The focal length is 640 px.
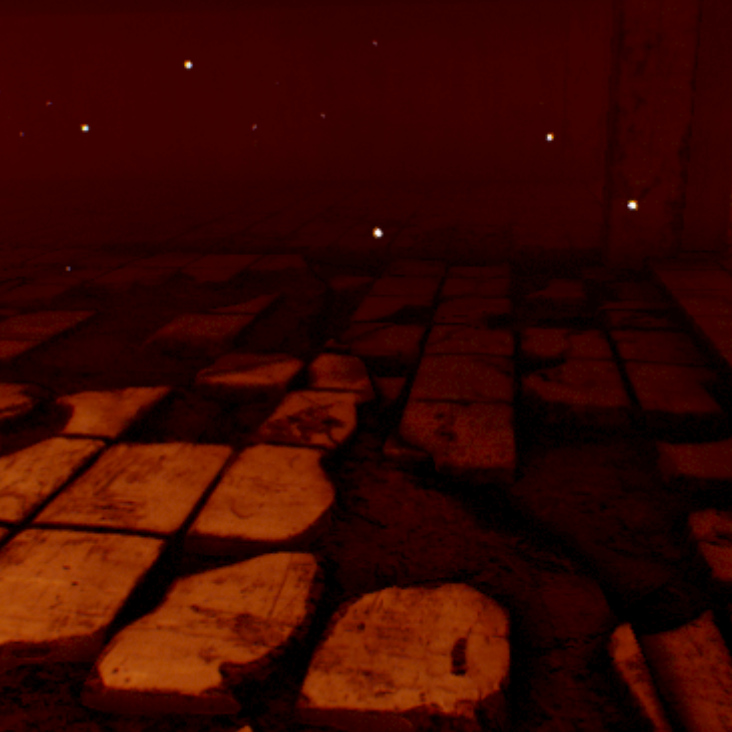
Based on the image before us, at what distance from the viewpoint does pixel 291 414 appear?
3041 mm

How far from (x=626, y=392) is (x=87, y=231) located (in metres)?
5.97

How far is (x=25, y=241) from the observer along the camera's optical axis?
667 cm

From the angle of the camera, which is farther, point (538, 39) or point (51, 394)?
point (538, 39)

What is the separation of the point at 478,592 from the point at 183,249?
5.03m

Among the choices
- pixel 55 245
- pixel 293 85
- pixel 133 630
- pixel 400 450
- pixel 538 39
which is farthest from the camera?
pixel 293 85

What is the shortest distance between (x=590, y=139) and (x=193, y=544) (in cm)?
902

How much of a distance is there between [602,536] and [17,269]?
530 centimetres

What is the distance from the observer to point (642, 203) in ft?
16.2

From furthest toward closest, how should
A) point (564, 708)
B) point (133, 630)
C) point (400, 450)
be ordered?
point (400, 450)
point (133, 630)
point (564, 708)

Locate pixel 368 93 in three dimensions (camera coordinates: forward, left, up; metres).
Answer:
(9.72, -0.03, 4.36)

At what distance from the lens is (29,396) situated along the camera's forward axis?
3402 millimetres

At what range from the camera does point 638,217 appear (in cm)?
500

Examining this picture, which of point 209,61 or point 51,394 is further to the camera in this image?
point 209,61

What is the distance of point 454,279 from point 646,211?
170 centimetres

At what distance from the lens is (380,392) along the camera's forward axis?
3323 millimetres

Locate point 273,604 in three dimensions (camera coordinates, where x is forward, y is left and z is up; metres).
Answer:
(2.03, 0.25, -0.67)

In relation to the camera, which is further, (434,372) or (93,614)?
(434,372)

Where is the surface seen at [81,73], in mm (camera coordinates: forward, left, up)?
(10611, 4699, 4915)

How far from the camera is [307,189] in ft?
31.0

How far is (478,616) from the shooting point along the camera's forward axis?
1.91m

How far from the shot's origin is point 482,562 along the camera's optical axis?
2.21 meters

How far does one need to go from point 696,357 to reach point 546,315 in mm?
1147
